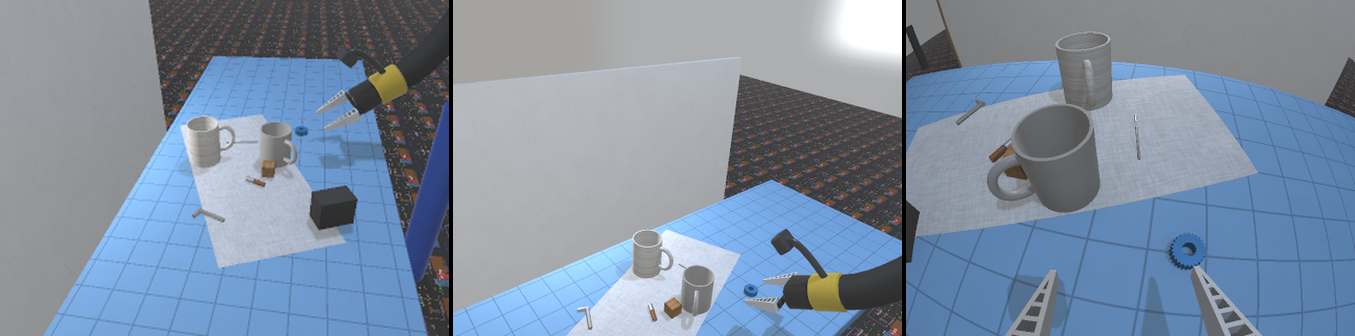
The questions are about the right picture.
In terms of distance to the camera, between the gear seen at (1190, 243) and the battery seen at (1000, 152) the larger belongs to the battery.
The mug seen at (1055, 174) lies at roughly 17.4 cm from the camera.
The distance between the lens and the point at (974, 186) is 23.5 cm.
